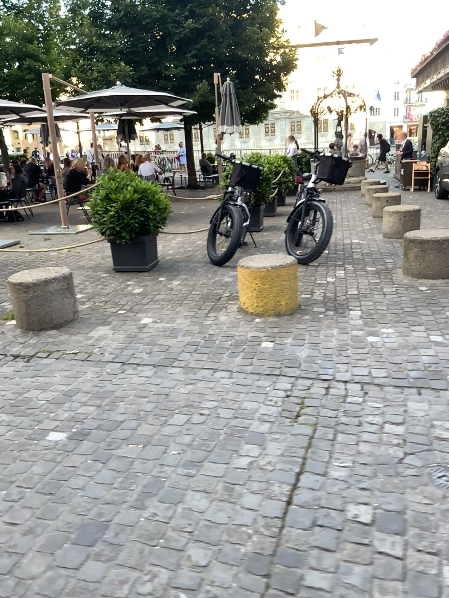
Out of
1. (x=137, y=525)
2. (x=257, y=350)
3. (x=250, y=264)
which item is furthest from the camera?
(x=250, y=264)

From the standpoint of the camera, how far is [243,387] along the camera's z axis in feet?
9.39

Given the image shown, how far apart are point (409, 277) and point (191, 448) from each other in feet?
10.8

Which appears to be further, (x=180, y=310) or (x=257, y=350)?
(x=180, y=310)

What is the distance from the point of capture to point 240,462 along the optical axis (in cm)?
214

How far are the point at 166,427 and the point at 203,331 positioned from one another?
4.49ft

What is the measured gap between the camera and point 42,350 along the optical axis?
3.60 m

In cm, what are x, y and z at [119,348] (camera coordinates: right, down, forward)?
(-74, 40, 355)

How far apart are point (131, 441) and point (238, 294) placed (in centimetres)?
191

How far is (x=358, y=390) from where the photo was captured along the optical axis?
9.07 feet

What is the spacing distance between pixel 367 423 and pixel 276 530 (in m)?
0.88

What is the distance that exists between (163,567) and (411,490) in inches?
38.3

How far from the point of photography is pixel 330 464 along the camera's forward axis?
6.87 ft

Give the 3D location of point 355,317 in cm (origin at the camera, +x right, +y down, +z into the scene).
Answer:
(103, 20, 389)

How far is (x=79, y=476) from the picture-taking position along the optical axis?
2.09 m

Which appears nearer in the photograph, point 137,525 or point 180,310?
point 137,525

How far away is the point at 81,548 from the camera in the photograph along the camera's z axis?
1.70 metres

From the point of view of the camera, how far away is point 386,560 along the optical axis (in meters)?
1.59

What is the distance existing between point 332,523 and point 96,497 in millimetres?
902

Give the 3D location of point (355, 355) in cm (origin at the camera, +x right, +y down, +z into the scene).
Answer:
(86, 41, 324)

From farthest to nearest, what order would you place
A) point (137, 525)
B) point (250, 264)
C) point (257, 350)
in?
point (250, 264) → point (257, 350) → point (137, 525)

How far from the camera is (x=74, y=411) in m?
2.66
